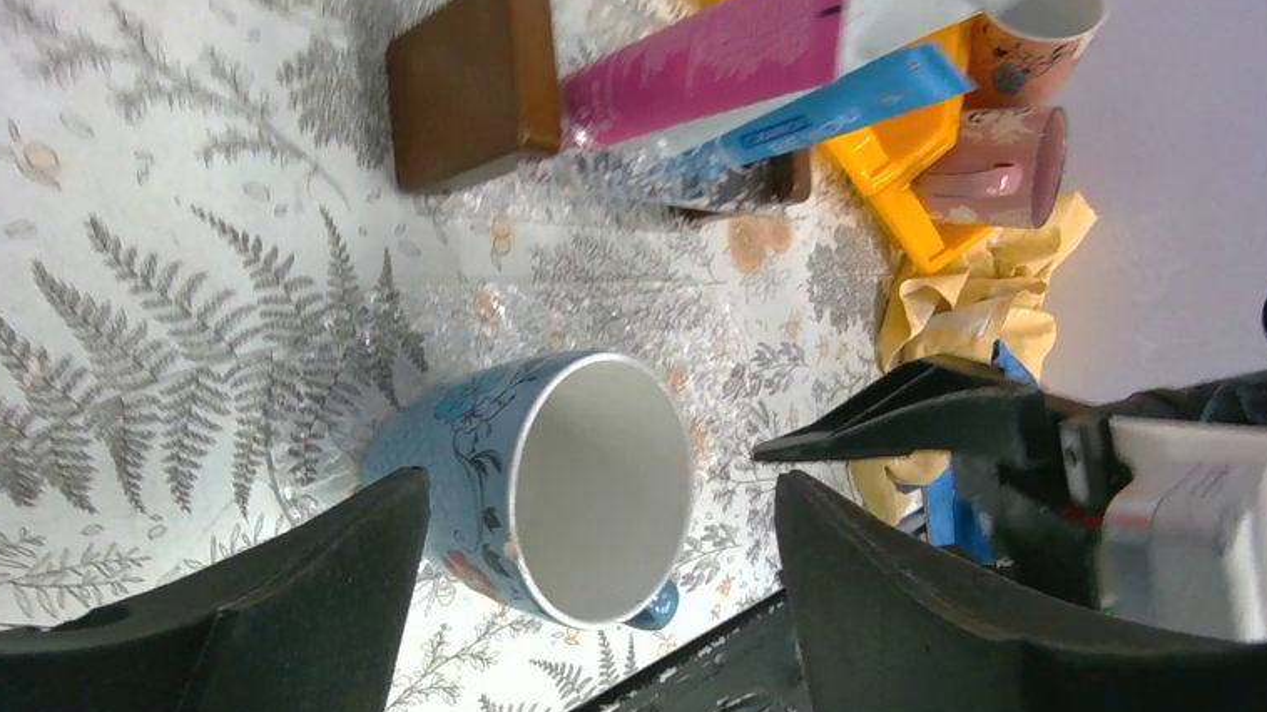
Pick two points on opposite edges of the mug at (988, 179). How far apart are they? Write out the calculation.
True span ≈ 8.3 cm
Edges: (986, 225), (993, 108)
Span in pixels = sqrt((993 - 986)^2 + (225 - 108)^2) = 117 px
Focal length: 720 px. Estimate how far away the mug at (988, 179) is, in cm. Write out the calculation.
Depth = focal length * true span / span in pixels = 720 * 8.3 / 117 = 51.1 cm
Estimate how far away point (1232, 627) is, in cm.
14.3
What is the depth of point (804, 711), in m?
0.50
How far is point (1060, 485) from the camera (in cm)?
21.8
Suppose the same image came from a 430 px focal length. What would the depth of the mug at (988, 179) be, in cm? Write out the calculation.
Depth = focal length * true span / span in pixels = 430 * 8.3 / 117 = 30.5 cm
